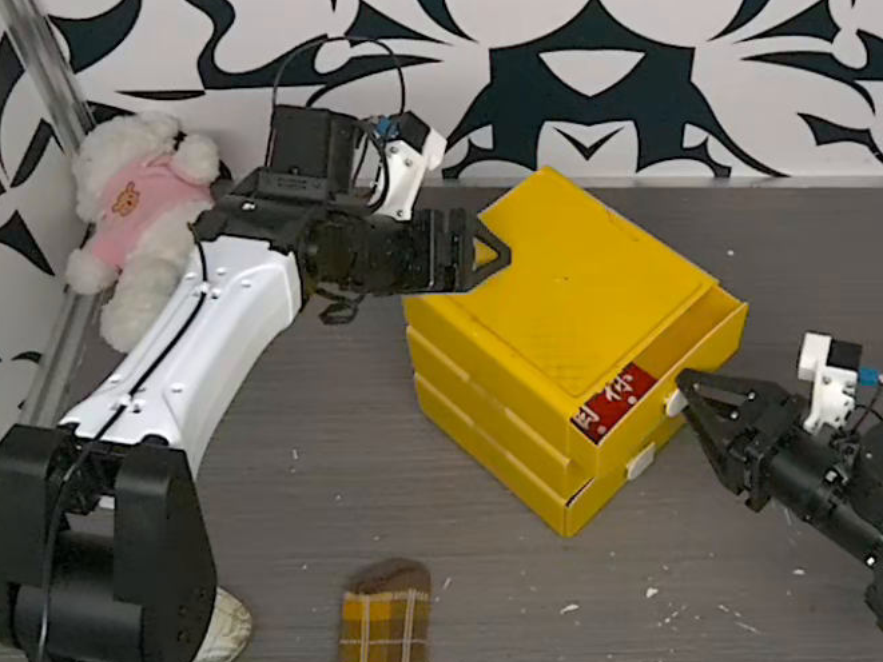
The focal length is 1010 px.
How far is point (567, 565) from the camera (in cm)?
92.9
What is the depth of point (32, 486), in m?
0.48
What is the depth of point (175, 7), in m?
1.08
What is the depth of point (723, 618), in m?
0.90
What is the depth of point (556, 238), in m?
0.89
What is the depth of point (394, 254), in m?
0.78
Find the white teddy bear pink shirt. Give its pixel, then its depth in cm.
(140, 182), 109.3 cm
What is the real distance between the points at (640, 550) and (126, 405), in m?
0.55
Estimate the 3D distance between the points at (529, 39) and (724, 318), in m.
0.45
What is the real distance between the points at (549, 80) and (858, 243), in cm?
42.0
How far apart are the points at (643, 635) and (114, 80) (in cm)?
82.5
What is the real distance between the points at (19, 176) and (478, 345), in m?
0.60
